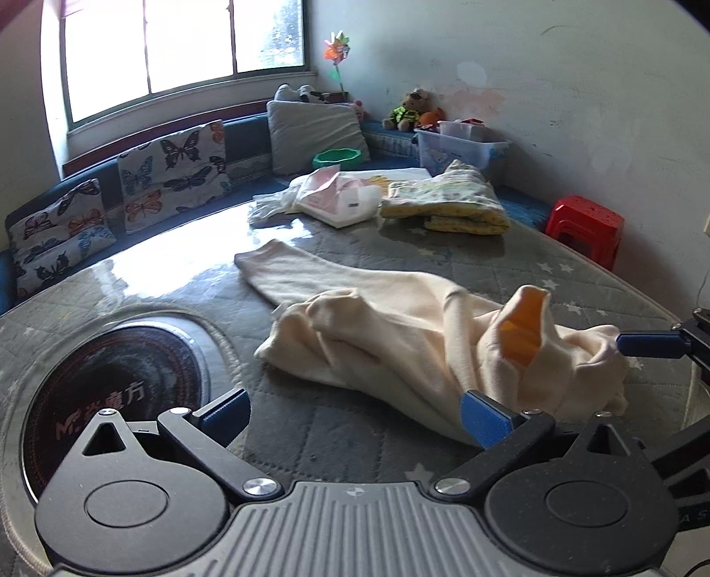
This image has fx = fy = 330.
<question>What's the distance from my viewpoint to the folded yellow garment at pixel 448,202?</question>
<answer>It's 430 millimetres away.</answer>
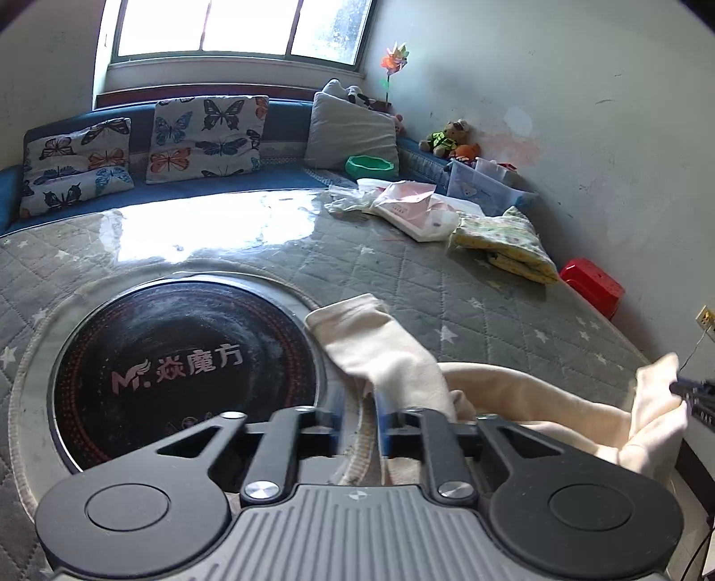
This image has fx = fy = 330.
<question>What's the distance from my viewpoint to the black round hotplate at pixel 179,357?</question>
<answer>It's 243 millimetres away.</answer>
